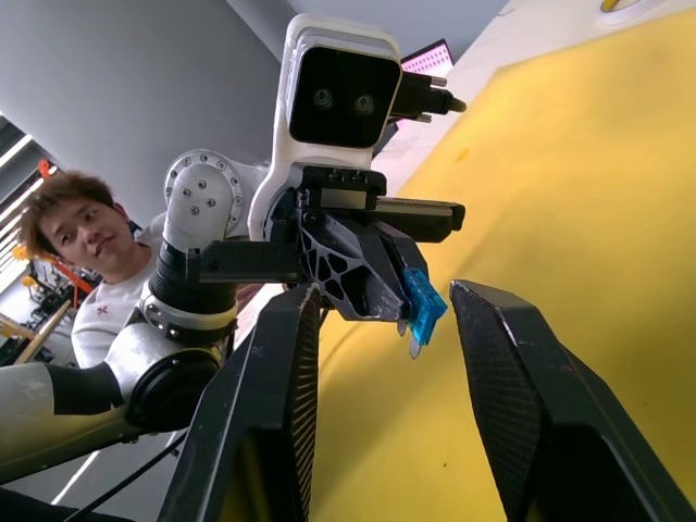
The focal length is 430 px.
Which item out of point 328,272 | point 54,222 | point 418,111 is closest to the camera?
point 328,272

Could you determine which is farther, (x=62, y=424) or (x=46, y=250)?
(x=46, y=250)

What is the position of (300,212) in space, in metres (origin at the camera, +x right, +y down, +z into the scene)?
(-0.018, -0.017, 0.169)

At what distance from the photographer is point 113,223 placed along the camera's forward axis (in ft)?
2.984

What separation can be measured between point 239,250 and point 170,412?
0.593ft

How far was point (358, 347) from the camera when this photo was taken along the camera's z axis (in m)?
0.378

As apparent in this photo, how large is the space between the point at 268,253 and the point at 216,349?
0.176 m

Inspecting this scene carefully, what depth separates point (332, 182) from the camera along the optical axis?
0.171m

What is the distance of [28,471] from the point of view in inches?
10.61

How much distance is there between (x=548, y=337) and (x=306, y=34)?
14.1 centimetres

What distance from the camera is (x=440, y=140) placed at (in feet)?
1.844

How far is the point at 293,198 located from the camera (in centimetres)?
18.3

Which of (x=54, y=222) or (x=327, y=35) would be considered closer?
(x=327, y=35)

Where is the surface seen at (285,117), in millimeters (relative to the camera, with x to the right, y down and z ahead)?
(-26, -58, 180)

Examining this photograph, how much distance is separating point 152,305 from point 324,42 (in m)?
0.221

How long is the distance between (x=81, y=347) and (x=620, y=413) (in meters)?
1.059

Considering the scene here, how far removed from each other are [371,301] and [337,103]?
9.4 centimetres

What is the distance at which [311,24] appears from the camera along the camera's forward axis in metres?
0.162

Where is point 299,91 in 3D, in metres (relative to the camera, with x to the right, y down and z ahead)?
(-0.019, -0.064, 0.168)

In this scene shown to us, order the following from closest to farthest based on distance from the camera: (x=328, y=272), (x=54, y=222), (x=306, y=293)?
(x=306, y=293)
(x=328, y=272)
(x=54, y=222)

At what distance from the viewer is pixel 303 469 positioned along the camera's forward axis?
0.066 metres

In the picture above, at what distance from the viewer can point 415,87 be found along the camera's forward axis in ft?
0.626

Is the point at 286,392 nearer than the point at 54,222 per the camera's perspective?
Yes
